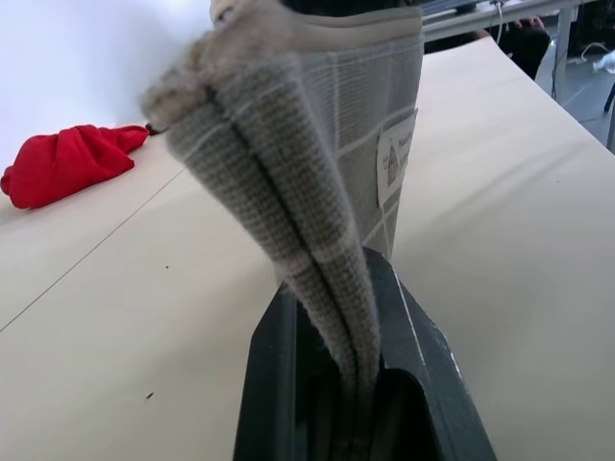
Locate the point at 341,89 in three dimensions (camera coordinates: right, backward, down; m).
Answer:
(0.008, -0.085, -0.032)

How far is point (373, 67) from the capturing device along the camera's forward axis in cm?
9.8

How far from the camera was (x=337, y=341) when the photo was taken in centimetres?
6.1

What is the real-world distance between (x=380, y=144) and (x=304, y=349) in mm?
78

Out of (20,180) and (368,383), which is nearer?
(368,383)

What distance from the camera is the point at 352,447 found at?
6.4cm

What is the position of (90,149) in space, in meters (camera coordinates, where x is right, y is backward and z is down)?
(-0.325, -0.564, -0.125)

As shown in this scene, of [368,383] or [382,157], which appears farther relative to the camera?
[382,157]

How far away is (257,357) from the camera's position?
0.200 ft

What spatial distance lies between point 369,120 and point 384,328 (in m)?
0.065

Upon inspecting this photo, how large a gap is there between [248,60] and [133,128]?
0.712 metres

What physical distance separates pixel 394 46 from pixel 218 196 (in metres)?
0.080

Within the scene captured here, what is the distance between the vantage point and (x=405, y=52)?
119mm

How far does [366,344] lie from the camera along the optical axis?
6.0 cm

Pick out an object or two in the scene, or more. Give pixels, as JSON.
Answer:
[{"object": "folded plaid fabric", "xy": [317, 126]}]

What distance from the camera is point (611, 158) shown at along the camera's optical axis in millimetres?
259

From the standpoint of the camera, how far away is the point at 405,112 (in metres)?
0.135
